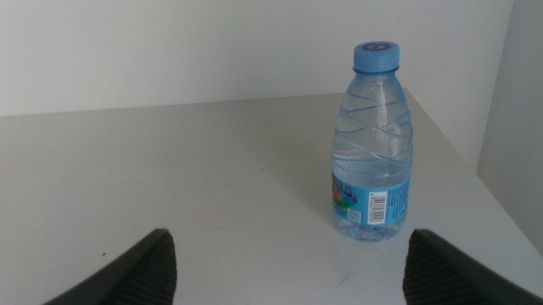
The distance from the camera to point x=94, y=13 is 0.565 m.
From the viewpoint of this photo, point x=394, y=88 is 0.286 m away.
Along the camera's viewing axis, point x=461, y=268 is 0.090 m out.
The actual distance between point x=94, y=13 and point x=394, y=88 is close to 0.475 m.
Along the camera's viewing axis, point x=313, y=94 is 0.641 m out.
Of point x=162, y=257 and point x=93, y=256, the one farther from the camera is point x=93, y=256.
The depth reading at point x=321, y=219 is 0.378 m.
